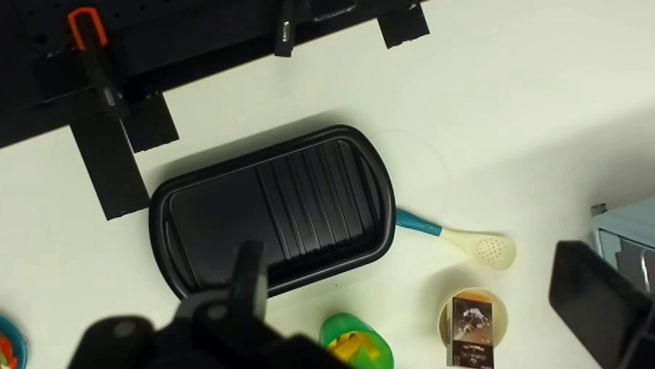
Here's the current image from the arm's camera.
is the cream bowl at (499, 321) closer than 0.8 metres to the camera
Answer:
yes
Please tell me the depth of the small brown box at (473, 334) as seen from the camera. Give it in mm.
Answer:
I'd estimate 577 millimetres.
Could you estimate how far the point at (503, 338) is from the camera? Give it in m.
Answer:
About 0.604 metres.
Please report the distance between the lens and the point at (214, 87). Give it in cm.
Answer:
The depth is 55.9 centimetres.
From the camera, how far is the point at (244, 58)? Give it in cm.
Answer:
The camera is 56.4 centimetres from the point at (244, 58).
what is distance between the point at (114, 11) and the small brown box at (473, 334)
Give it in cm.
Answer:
It comes to 50.7 centimetres.
